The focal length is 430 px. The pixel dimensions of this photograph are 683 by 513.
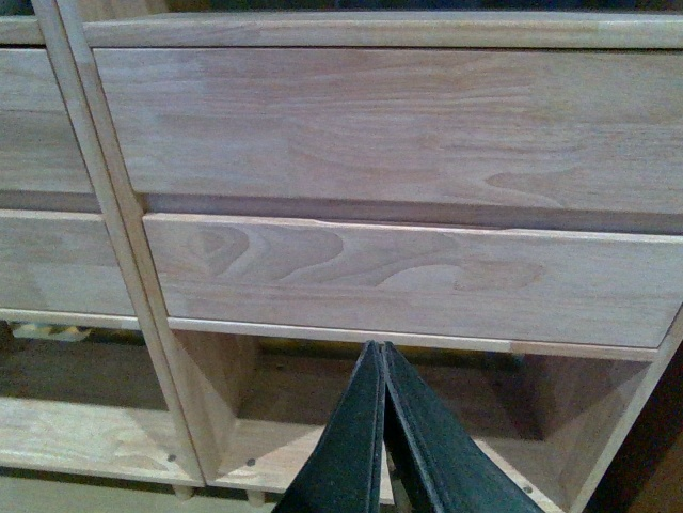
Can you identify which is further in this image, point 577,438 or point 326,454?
point 577,438

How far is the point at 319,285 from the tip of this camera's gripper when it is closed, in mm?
356

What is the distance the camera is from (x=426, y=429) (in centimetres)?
7.1

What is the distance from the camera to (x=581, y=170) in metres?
0.359

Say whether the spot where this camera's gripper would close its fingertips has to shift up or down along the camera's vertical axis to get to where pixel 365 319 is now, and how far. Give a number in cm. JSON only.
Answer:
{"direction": "down", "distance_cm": 4.2}

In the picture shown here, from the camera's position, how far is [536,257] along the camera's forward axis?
0.409m

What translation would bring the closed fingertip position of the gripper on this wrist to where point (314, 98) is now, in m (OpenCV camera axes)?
(-0.030, -0.155, 0.247)

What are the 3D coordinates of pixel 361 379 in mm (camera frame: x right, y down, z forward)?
(4, 23, 83)

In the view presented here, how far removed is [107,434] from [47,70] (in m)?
0.650

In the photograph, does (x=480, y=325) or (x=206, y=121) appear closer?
(x=206, y=121)

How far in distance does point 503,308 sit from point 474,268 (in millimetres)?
61

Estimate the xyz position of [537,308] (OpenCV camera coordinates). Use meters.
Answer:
(0.205, 0.049, 0.442)

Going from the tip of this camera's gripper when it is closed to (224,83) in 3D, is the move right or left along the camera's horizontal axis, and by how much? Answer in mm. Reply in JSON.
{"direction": "left", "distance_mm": 104}

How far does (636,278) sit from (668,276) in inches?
1.10

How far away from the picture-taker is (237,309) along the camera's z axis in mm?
486

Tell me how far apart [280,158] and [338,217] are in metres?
0.081

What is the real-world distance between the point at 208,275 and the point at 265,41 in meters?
0.245

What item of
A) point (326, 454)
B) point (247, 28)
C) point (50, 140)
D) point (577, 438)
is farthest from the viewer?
point (577, 438)

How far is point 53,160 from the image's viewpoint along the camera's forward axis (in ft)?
1.335

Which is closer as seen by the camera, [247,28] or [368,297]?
[247,28]

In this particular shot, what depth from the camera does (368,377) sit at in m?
0.084

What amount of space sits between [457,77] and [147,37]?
24.8 centimetres

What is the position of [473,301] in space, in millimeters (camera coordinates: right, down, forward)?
(139, 43, 446)

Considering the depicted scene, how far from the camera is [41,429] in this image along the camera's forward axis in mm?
781

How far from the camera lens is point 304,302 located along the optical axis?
1.542 ft

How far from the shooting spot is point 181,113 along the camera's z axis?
366mm

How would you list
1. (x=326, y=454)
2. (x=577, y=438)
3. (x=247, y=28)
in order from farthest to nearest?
(x=577, y=438) > (x=247, y=28) > (x=326, y=454)
